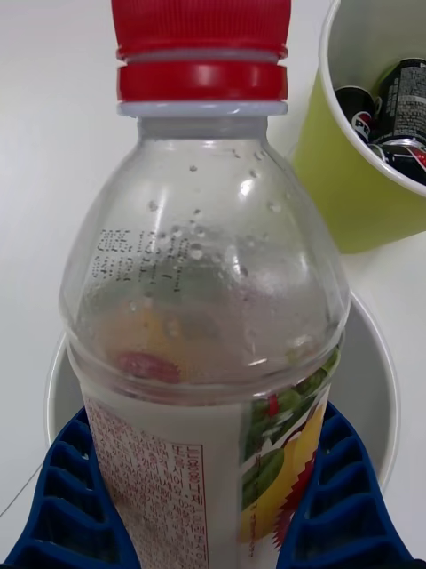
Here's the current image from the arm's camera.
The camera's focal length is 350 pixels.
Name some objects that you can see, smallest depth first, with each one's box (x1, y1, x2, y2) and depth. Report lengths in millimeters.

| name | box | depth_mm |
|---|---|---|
| yellow-green bucket | [294, 0, 426, 253] | 284 |
| black can | [369, 144, 426, 185] | 295 |
| black can | [371, 59, 426, 147] | 321 |
| black can | [335, 86, 375, 143] | 342 |

